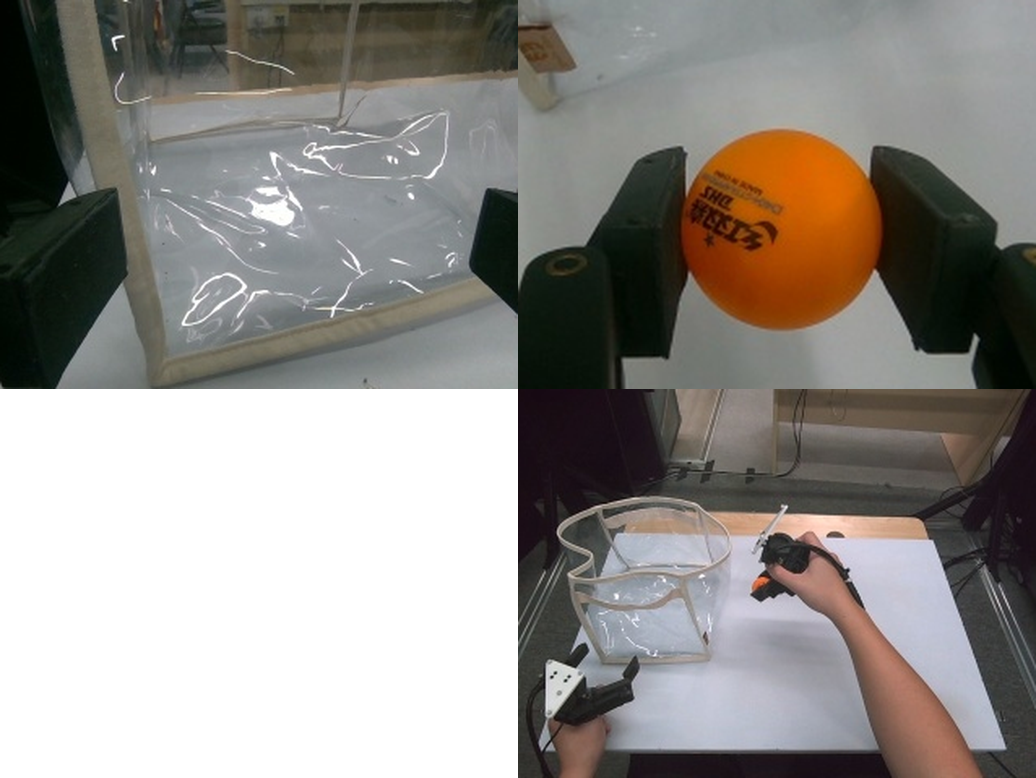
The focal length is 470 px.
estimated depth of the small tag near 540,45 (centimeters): 18.1
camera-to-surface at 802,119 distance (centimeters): 22.3
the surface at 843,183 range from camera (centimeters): 9.4
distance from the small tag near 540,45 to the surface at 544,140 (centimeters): 5.7
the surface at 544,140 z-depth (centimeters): 22.3
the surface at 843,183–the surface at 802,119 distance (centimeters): 13.4
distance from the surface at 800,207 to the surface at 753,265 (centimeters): 1.4
